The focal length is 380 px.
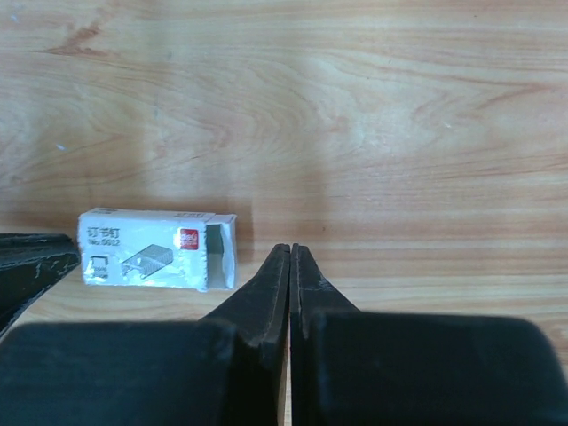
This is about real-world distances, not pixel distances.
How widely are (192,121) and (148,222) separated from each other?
0.046 m

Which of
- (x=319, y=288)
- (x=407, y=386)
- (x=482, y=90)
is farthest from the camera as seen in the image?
(x=482, y=90)

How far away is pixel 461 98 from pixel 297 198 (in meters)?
0.079

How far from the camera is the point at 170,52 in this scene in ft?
0.504

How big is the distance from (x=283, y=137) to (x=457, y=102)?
2.86 inches

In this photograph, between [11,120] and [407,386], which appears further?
[11,120]

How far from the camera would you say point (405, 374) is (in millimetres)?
31

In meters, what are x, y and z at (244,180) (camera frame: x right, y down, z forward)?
(-0.017, -0.014, 0.166)

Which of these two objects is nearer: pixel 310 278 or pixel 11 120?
pixel 310 278

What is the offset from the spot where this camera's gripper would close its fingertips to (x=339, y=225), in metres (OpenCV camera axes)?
(0.028, -0.011, 0.020)

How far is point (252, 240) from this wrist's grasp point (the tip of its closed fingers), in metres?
0.027

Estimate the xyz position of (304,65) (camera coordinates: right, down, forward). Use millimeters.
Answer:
(8, -60, 153)

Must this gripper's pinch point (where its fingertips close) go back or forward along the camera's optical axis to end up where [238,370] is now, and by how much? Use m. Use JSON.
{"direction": "back", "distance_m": 0.106}

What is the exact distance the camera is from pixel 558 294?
174mm

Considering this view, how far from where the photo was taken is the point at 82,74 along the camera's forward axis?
0.157 metres

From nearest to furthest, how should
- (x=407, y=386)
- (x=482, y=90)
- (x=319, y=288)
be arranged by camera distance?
1. (x=407, y=386)
2. (x=319, y=288)
3. (x=482, y=90)

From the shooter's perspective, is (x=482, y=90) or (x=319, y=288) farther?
(x=482, y=90)

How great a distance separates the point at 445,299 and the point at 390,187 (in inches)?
2.39

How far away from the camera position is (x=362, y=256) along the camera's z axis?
17.3 cm

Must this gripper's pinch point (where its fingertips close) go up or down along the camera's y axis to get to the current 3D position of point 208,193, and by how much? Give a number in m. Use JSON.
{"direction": "up", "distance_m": 0.026}

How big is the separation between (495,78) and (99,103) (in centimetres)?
16.3

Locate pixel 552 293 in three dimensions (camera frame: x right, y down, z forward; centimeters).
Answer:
(12.5, 3.7, 17.4)

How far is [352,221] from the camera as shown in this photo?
16.9 centimetres

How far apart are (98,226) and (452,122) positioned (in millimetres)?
151

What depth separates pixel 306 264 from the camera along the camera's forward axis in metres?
0.122

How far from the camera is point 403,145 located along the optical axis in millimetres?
159

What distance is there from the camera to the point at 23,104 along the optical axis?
162 mm
